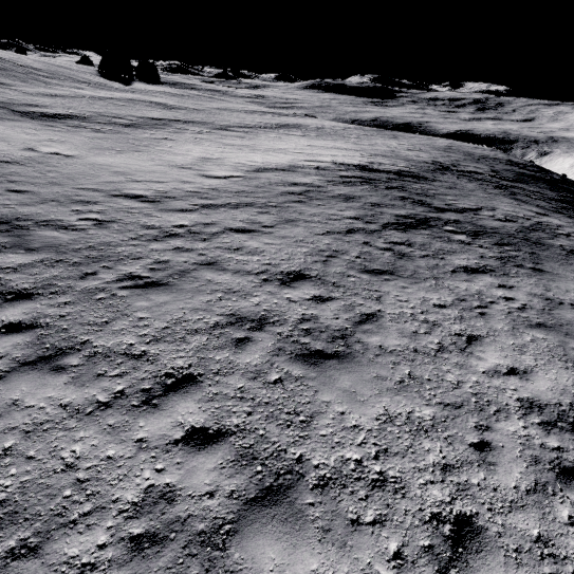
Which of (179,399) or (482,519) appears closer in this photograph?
(482,519)

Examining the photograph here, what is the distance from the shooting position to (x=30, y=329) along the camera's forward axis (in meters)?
6.05

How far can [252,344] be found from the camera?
20.4ft

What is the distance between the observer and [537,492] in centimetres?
431

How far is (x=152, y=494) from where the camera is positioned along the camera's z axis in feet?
12.8

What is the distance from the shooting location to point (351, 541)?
3648mm

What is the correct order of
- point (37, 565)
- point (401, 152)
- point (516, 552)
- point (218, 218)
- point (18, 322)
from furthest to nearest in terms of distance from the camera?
point (401, 152)
point (218, 218)
point (18, 322)
point (516, 552)
point (37, 565)

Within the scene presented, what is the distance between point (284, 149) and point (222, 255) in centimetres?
1806

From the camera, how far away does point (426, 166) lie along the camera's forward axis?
2544cm

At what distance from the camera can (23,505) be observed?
3.70 meters

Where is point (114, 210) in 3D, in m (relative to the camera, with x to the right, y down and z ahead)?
(-5.58, -2.48, 11.10)

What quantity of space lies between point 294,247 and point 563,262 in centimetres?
1040

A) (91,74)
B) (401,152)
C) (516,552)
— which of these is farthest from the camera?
(91,74)

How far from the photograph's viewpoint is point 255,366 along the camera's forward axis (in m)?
5.75

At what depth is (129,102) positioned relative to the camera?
38.9 metres

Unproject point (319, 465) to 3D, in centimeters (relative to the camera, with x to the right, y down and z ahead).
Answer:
(42, 229, 435)

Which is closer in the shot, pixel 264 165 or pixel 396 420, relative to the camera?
pixel 396 420

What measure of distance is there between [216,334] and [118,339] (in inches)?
65.1

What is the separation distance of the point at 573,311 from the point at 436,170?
18678mm

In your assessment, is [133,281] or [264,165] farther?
[264,165]

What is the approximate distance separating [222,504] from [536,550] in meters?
3.54

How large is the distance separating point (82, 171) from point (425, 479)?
1634 centimetres

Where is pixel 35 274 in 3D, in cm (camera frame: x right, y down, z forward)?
(-549, -28, 754)
